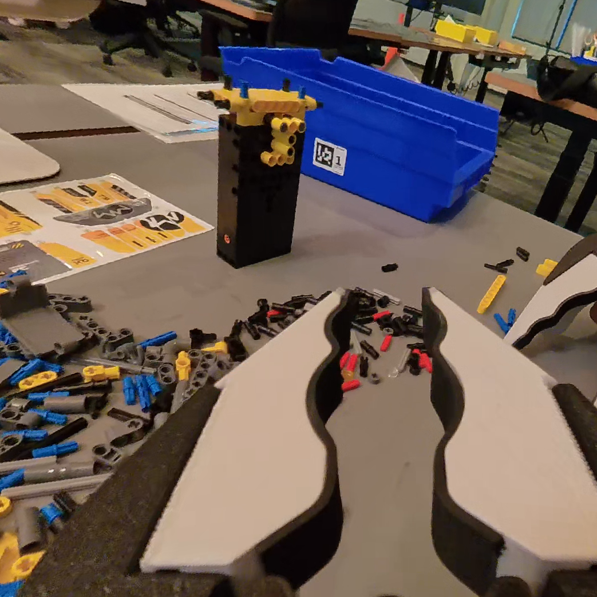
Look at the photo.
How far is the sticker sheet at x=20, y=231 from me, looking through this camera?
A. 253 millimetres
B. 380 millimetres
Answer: B
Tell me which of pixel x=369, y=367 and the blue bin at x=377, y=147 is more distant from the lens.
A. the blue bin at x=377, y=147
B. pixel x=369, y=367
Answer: A
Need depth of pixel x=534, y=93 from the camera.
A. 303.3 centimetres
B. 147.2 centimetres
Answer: B
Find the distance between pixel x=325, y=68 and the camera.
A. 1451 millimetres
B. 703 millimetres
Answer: B
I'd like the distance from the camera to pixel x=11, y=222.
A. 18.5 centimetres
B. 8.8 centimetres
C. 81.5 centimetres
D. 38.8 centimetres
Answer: D
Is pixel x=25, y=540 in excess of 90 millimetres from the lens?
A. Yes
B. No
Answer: A
